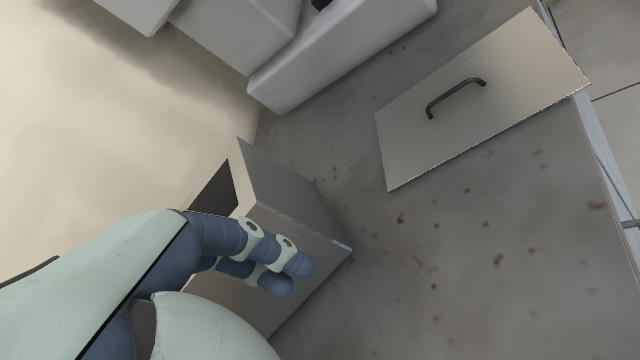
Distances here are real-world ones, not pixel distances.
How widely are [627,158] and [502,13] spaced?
35.00 inches

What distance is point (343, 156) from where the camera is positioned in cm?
64.9

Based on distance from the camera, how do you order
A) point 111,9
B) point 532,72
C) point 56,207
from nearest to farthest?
1. point 532,72
2. point 56,207
3. point 111,9

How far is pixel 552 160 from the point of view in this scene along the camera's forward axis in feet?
1.265

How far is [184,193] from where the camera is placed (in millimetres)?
771

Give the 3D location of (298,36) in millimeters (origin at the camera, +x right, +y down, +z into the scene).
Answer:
(-43, -289, 751)

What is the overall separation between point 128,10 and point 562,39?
1.523 metres

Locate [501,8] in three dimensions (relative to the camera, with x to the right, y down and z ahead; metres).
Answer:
(0.261, -0.247, 0.535)

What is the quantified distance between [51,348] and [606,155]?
3.445 ft

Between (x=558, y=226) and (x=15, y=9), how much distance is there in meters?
0.887

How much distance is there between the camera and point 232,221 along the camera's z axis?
14.2 cm

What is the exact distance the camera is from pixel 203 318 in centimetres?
7.5

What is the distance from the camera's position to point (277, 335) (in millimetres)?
566

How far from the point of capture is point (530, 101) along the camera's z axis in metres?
0.428

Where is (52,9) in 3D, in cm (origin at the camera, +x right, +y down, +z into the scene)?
(-50.3, -32.0, 70.0)

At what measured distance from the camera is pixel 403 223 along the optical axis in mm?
488

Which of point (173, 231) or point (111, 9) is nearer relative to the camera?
point (173, 231)

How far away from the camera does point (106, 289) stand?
7.0 centimetres

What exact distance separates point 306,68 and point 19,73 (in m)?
0.498

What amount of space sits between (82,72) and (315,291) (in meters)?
0.594

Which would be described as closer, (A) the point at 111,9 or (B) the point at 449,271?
(B) the point at 449,271

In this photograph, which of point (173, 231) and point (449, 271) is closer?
point (173, 231)

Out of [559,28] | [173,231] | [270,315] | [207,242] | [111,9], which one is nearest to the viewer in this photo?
[173,231]
